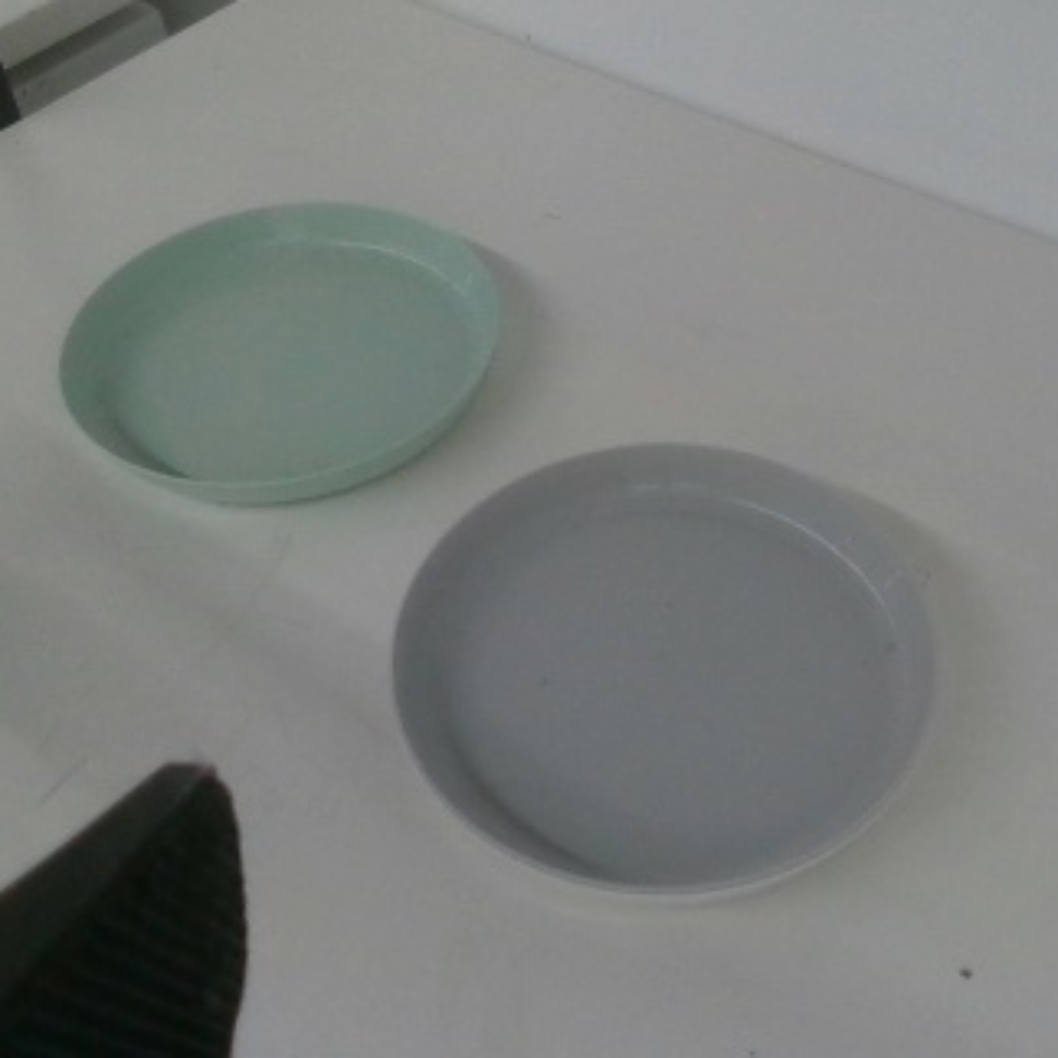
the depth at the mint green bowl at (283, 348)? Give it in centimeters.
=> It's roughly 64.8 centimeters from the lens.
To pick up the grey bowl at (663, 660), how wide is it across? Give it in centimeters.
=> I'd estimate 18.5 centimeters.
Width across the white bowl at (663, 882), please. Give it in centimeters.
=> Probably around 18.6 centimeters.
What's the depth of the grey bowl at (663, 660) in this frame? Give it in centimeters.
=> About 52.0 centimeters.
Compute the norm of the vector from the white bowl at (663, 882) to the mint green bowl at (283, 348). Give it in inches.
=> About 11.9 inches apart.
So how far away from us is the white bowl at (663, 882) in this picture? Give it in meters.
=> Somewhere near 0.463 meters.
